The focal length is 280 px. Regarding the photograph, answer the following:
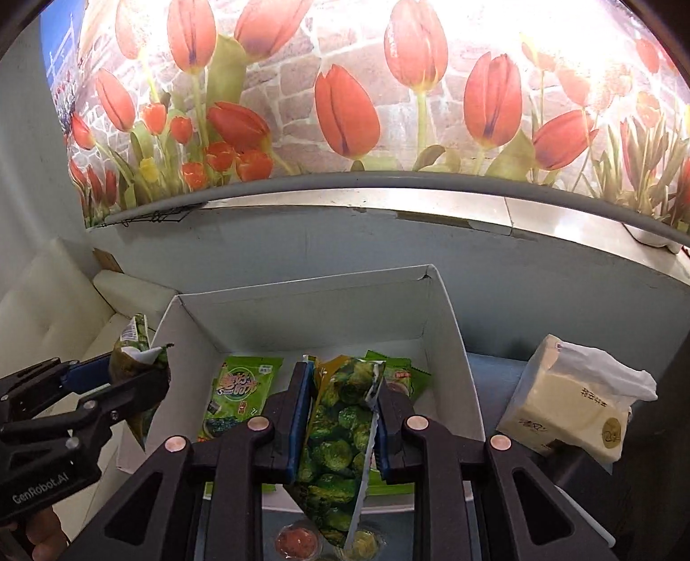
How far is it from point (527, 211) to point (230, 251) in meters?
0.494

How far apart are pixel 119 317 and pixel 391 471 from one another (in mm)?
1243

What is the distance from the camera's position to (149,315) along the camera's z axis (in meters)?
0.679

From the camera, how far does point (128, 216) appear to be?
0.409 meters

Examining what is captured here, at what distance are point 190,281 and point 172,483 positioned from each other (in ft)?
2.233

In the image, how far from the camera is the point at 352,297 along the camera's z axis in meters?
0.278

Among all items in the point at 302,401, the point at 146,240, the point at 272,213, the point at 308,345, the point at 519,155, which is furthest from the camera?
the point at 146,240

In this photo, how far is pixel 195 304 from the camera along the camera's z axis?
286 millimetres

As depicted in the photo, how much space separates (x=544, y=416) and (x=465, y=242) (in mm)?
216

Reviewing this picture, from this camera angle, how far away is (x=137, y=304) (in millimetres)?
689

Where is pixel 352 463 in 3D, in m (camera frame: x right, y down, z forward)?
(0.003, 0.061, 0.078)

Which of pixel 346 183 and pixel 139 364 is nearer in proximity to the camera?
pixel 139 364

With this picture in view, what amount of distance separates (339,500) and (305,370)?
5.5cm

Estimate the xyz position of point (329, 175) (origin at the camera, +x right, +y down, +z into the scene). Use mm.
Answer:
(-16, -116, 289)

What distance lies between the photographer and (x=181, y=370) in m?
0.265

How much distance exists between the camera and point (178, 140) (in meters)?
0.295

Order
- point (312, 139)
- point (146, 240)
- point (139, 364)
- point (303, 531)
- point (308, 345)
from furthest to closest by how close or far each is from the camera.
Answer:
point (146, 240) > point (308, 345) > point (312, 139) > point (303, 531) > point (139, 364)

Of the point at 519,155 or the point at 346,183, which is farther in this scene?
the point at 346,183

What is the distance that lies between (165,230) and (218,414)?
1.464ft

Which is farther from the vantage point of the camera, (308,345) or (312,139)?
(308,345)

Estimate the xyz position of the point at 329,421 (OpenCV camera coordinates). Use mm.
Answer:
(-5, 48, 85)

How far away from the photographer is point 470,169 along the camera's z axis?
24.6 centimetres

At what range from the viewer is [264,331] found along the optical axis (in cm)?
31.4
